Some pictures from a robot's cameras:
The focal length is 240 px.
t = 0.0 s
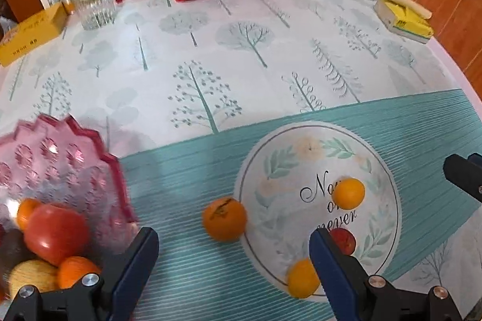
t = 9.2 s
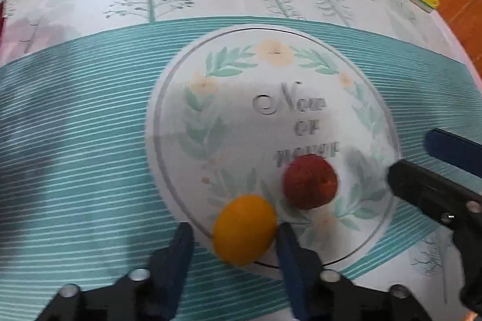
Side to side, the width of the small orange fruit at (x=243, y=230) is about 30 millimetres.
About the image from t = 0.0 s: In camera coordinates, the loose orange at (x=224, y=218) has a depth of 200 millimetres.
